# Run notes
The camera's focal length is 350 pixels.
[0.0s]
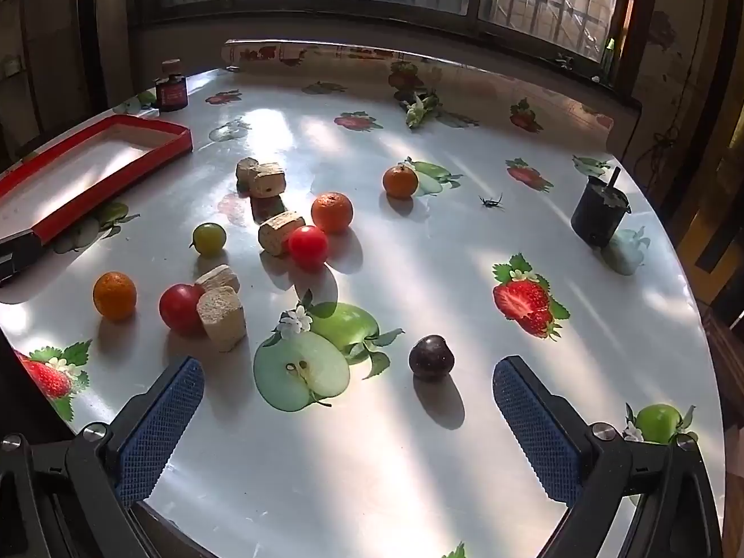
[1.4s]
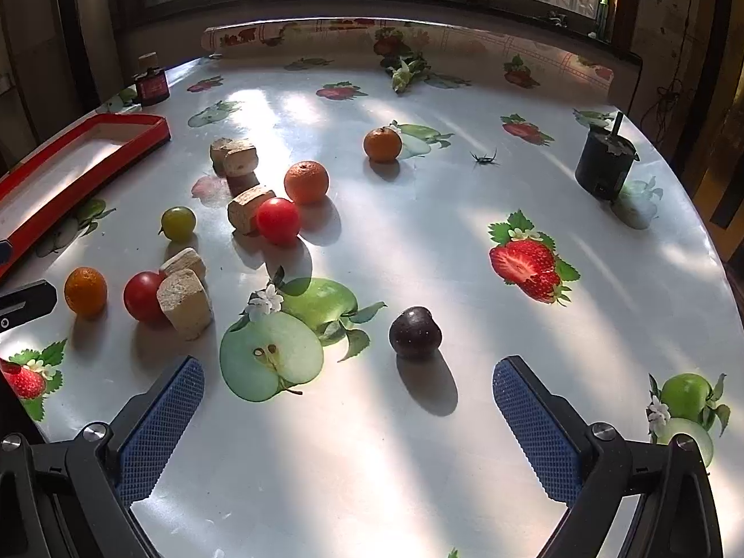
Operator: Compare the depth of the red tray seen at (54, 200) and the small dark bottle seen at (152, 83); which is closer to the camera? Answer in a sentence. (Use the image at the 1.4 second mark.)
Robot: The red tray is closest.
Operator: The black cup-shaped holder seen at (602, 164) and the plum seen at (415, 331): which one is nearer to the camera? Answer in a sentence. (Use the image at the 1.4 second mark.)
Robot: The closer one is the plum.
